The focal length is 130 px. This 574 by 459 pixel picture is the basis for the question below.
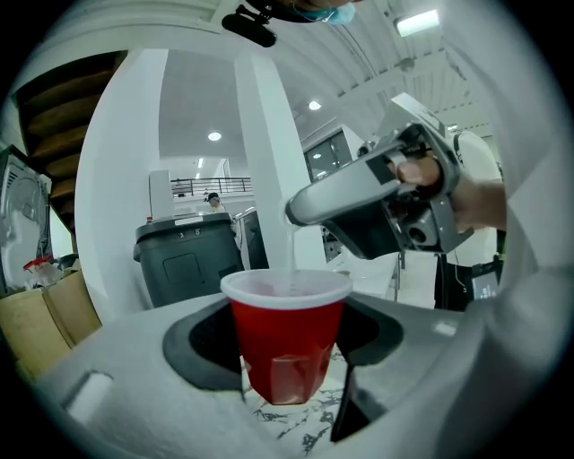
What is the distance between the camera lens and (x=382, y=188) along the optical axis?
0.078 metres

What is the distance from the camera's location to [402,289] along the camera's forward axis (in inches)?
57.66

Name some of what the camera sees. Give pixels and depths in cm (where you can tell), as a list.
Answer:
- handle (291, 255)
- grey bin (188, 261): 54.6 cm
- cup (288, 341): 5.5 cm

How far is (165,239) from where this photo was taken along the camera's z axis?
19.11 inches

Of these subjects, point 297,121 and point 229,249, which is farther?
point 297,121

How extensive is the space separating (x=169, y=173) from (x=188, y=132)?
312.8 centimetres

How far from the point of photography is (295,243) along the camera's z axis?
1.834 ft

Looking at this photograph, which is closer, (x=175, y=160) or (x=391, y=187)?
(x=391, y=187)

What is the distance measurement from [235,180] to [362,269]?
17.026ft

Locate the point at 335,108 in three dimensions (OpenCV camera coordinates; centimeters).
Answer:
(67.4, -165.7, 145.7)

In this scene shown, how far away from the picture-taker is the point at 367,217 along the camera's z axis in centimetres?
11.8

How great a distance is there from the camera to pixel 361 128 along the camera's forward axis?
2057mm

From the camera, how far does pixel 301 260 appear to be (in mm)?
574

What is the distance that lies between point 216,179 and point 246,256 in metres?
4.414

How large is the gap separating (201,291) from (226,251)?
0.247 meters

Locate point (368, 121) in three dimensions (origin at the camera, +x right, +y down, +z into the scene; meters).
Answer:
(1.494, -1.958, 1.901)

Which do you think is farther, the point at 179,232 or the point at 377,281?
the point at 377,281

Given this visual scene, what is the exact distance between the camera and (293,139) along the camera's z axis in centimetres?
60.9
